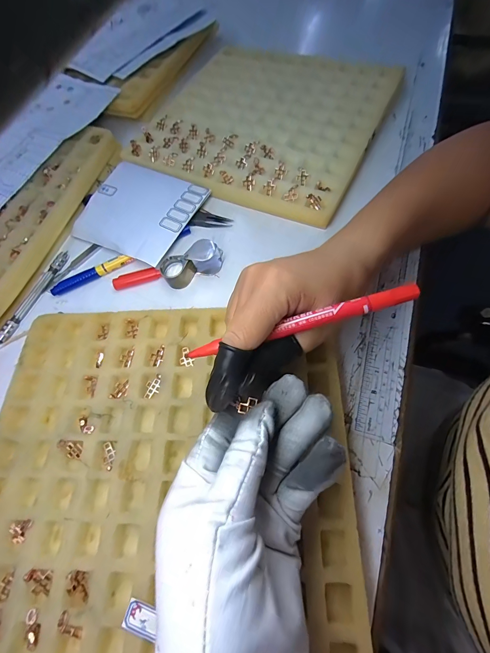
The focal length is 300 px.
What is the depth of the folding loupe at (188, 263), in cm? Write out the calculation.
Endpoints: (164, 280), (221, 249)
Physical size ≈ 6.0 cm
Size in the image = √((221 - 164)² + (280 - 249)²) = 65 px
Distance from the camera = focal length · physical size / size in the image = 300 · 6.0 / 65 = 27.7 cm
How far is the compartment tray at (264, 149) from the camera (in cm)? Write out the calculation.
Endpoints: (157, 111), (348, 188)
Physical size ≈ 25.1 cm
Size in the image = √((348 - 157)² + (188 - 111)²) = 206 px
Distance from the camera = focal length · physical size / size in the image = 300 · 25.1 / 206 = 36.6 cm
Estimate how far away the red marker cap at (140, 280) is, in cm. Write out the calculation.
Endpoints: (112, 284), (160, 272)
Physical size ≈ 4.8 cm
Size in the image = √((160 - 112)² + (284 - 272)²) = 49 px
Distance from the camera = focal length · physical size / size in the image = 300 · 4.8 / 49 = 29.4 cm
